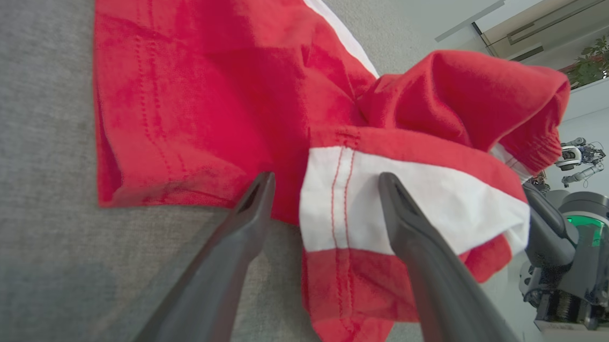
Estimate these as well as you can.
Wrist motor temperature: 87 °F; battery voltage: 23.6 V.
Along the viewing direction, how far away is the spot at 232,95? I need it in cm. 11 cm
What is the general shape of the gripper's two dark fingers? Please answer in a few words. Long and narrow
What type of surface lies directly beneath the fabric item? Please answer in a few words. A grey surface
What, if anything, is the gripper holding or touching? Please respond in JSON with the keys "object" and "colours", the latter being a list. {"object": "fabric", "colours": ["red", "white"]}
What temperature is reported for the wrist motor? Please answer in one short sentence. The wrist motor temperature is 87 °F.
